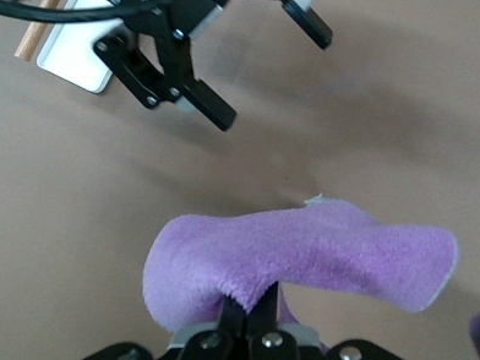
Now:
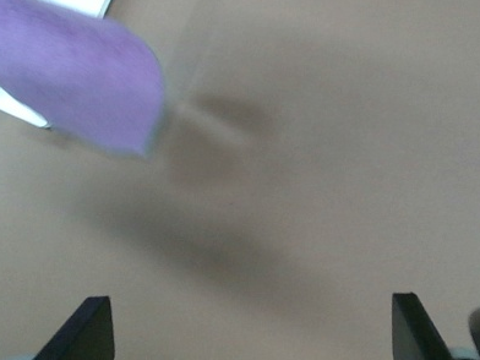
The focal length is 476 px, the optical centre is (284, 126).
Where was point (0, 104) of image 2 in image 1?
[51, 67]
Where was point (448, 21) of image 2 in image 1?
out of view
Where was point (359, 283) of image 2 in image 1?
hidden
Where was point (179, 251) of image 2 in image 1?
hidden
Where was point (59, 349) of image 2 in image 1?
on the gripper
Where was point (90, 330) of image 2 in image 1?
on the gripper
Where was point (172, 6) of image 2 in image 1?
out of view
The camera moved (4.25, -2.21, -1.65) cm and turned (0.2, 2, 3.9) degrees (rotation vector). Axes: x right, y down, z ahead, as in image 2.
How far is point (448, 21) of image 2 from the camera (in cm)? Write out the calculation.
In image 1: out of view, so can't triangulate
Estimated depth ≈ 45.8 cm
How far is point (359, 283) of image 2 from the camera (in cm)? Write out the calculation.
In image 1: hidden, so can't triangulate
Estimated depth ≈ 42.2 cm
